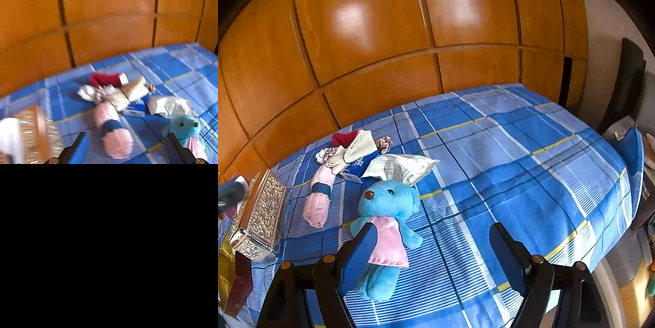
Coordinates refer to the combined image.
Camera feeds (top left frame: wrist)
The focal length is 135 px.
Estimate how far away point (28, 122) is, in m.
0.169
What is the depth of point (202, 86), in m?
0.407
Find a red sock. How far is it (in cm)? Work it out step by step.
Pixel: (105, 78)
Edges: (89, 79), (127, 80)
Size in the image = √((127 − 89)² + (80 − 79)²) = 38 px
Real size ≈ 11.2 cm
Depth = focal length × real size / size in the image = 135 × 11.2 / 38 = 39.8 cm
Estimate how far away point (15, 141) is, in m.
0.129
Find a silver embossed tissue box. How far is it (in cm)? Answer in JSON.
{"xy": [40, 138], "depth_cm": 15.9}
